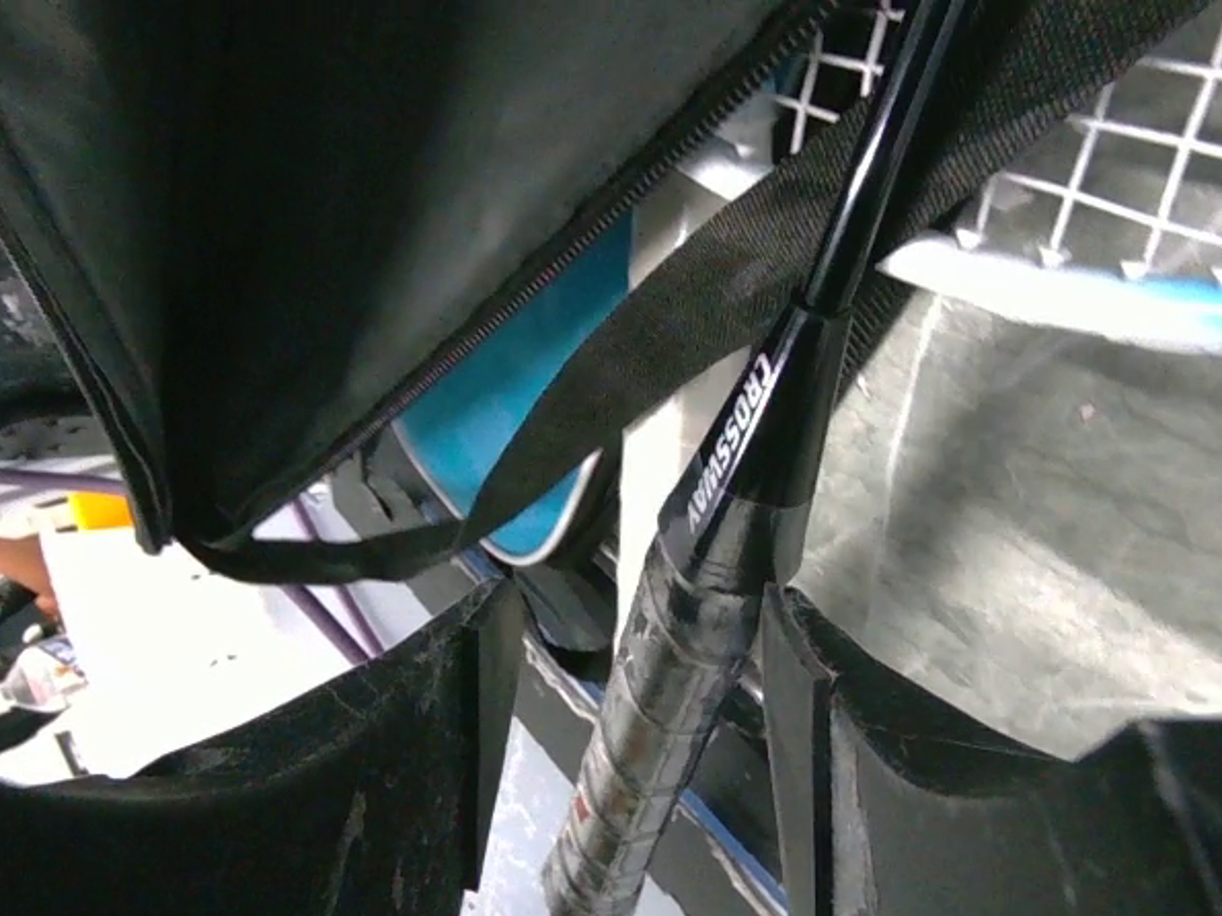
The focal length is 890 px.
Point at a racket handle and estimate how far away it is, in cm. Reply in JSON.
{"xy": [689, 635], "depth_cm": 15.0}
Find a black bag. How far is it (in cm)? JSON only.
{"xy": [288, 183], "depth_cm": 17.6}
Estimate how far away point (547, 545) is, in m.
0.257
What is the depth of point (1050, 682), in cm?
16.7
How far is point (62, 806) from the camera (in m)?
0.041
